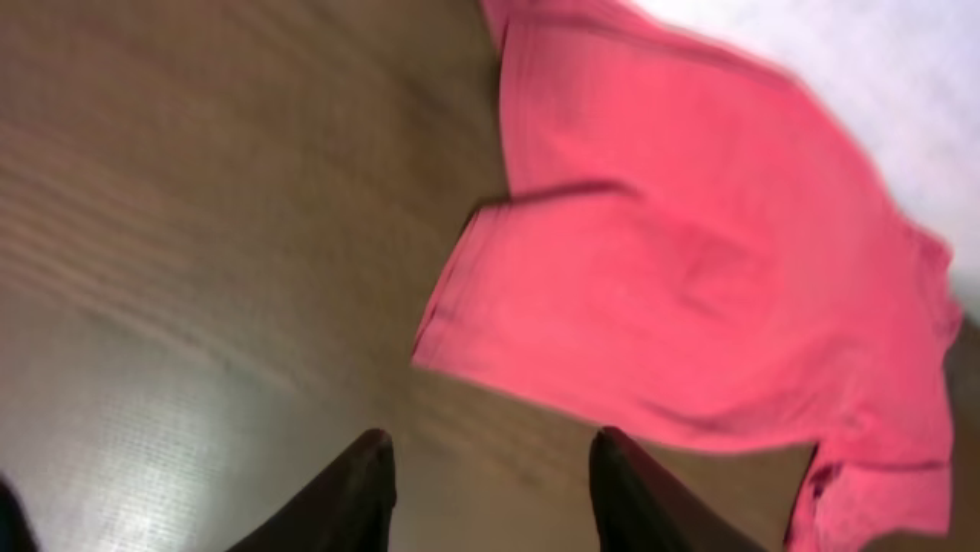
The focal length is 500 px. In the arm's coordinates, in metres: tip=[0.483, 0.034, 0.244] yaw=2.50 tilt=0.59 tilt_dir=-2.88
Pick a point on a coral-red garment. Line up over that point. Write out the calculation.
Coral-red garment: pixel (695, 296)
Where the gripper would land: (345, 322)
Error right in the picture: about 0.293 m
Error up in the picture: about 0.015 m
Picture right, in the arm's axes = (cos(yaw), sin(yaw)) = (cos(2.50), sin(2.50)) = (-0.801, 0.598)
Picture up, in the arm's axes = (-sin(yaw), cos(yaw)) = (-0.598, -0.801)
Move = error right * picture right + error up * picture up = 0.293 * (-0.801, 0.598) + 0.015 * (-0.598, -0.801) = (-0.244, 0.163) m
Goal = tip + move = (0.483, 0.034) + (-0.244, 0.163) = (0.239, 0.197) m
Length of the move = sqrt((-0.244)^2 + 0.163^2) = 0.293 m
Lined up before moving (within 0.02 m)? 0.293 >= 0.02, so no
